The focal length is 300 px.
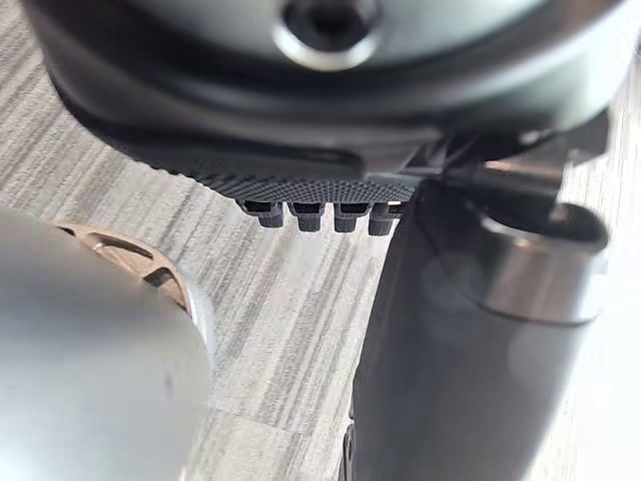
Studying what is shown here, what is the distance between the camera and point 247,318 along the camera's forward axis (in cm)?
57.5

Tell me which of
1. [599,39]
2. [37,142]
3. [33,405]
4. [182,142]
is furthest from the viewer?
[37,142]

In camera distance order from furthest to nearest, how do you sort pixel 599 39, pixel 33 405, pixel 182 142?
1. pixel 33 405
2. pixel 182 142
3. pixel 599 39

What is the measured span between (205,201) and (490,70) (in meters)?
0.58

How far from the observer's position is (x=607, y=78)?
40 mm

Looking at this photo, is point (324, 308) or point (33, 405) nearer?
point (33, 405)

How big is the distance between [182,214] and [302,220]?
0.47m

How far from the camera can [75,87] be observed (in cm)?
4.9

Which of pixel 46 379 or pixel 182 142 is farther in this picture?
pixel 46 379

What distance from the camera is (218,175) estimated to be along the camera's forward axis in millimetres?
73

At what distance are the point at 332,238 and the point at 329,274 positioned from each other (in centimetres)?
7.9

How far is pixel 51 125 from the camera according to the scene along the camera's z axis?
0.47 m

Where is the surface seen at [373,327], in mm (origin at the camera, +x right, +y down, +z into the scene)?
(9, 16, 70)

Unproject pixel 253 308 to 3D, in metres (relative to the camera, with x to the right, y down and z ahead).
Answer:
(-0.154, 0.099, 0.580)

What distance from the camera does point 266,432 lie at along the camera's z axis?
1.886 ft

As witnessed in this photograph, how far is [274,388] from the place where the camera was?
0.59 metres

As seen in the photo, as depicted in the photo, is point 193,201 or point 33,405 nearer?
point 33,405

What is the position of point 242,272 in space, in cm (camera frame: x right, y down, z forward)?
(-17.5, 2.8, 57.7)

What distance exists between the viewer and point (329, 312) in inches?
25.49

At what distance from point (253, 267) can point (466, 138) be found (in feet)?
1.86

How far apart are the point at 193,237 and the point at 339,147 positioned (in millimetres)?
555

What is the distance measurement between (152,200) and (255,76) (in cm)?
57.2

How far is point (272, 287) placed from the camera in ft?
1.97
